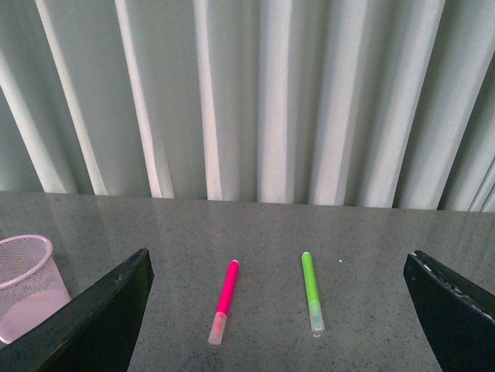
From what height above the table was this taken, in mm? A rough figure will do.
approx. 335 millimeters

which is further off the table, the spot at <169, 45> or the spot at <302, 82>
the spot at <169, 45>

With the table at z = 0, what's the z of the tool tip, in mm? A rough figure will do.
approx. 267 millimeters

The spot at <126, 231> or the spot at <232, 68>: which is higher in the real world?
the spot at <232, 68>

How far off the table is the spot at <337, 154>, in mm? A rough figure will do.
approx. 116 millimeters

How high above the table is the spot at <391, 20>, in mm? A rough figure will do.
approx. 340 millimeters

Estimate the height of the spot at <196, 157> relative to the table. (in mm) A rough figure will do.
approx. 83 millimeters

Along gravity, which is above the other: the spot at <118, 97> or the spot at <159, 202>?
the spot at <118, 97>

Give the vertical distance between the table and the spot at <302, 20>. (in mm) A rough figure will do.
approx. 340 millimeters

